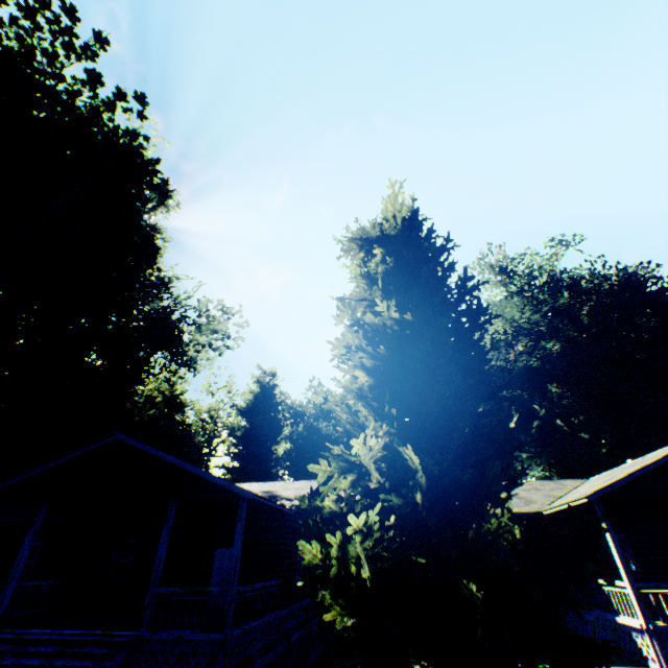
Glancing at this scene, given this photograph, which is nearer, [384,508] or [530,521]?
[384,508]

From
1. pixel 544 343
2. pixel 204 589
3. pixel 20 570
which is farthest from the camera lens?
pixel 544 343

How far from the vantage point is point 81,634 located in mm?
9516

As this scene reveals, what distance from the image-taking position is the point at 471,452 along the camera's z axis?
22.4 feet

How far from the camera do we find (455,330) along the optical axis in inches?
350

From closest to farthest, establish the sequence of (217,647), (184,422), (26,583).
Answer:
1. (217,647)
2. (26,583)
3. (184,422)

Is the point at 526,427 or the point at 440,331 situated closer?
the point at 440,331

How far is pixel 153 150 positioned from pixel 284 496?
38.7 m

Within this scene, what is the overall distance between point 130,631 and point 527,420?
88.6ft

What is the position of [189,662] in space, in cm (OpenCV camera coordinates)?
(-473, 1073, 1092)

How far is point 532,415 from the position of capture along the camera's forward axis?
1038 inches

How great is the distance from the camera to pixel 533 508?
15312 millimetres

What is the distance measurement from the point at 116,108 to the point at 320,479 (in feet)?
68.2

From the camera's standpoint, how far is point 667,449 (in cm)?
1331

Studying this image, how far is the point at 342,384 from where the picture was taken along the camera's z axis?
8250 millimetres

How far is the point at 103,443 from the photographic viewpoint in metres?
12.3

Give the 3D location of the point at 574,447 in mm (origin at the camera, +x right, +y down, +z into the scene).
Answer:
(17062, 8032, 23688)

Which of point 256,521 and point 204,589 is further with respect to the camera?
point 256,521

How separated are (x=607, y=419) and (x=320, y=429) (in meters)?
43.5

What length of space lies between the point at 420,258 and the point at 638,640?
13.7m

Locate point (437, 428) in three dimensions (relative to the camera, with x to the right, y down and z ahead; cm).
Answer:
(232, 211, 745)

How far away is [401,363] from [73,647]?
11971 millimetres

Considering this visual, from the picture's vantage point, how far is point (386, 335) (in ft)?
25.9
